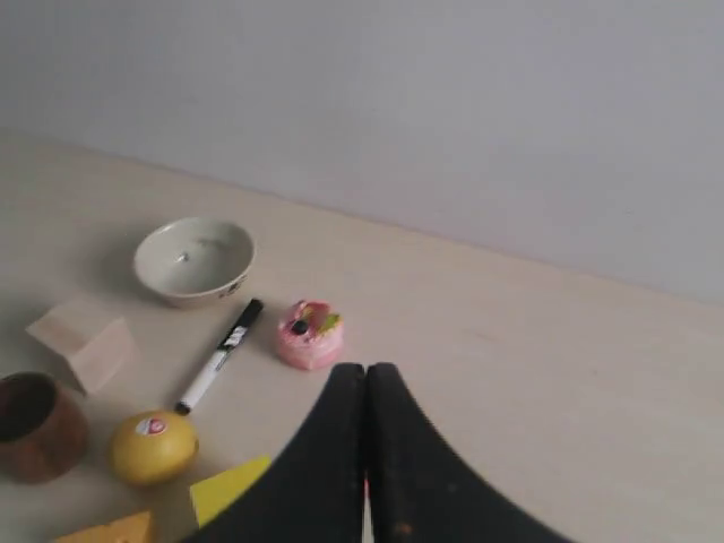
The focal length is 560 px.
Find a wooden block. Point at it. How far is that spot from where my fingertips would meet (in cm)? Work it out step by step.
Where the fingertips would meet: pixel (367, 406), depth ≈ 12.0 cm
Wooden block: pixel (94, 339), depth ≈ 51.1 cm
Forward = object depth - fingertip depth = 51.1 - 12.0 = 39.1 cm
Right of the fingertips ≈ -24.3 cm
Down from the fingertips ≈ 4.9 cm
Total distance = sqrt(forward^2 + right^2 + down^2) = sqrt(39.1^2 + (-24.3)^2 + 4.9^2) = 46.3 cm
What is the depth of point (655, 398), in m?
0.548
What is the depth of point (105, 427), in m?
0.512
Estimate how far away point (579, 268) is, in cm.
67.2
